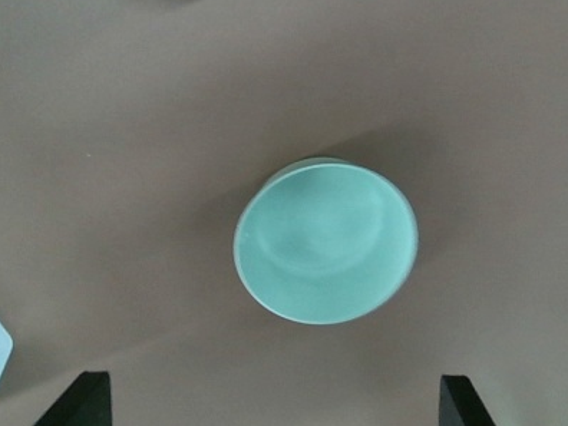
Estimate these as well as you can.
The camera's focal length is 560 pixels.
Q: Quick one: depth of the point at <202, 171>? Reply in plain English.
A: Roughly 15.5 inches.
Q: Farther one, the point at <431, 9> or the point at <289, 287>? Reply in plain English.
A: That's the point at <289, 287>.
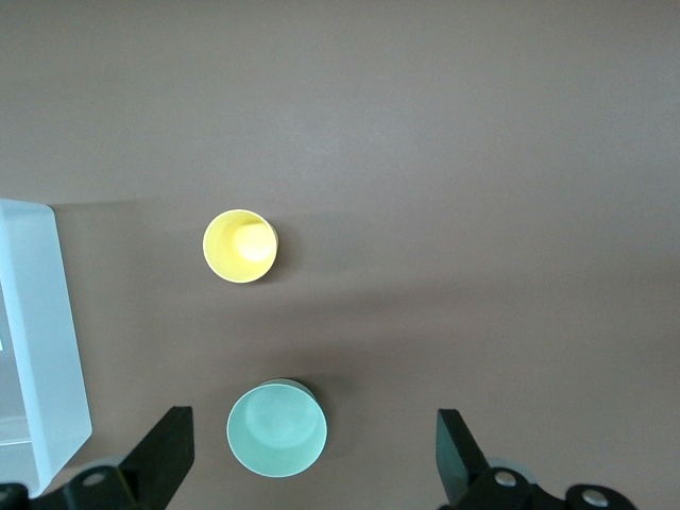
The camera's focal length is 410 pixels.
Q: Quick one: depth of the point at <385, 174>? Reply in plain English.
A: Roughly 19.8 inches.
Q: Farther one, the point at <328, 445> or the point at <409, 37>? Reply in plain English.
A: That's the point at <328, 445>.
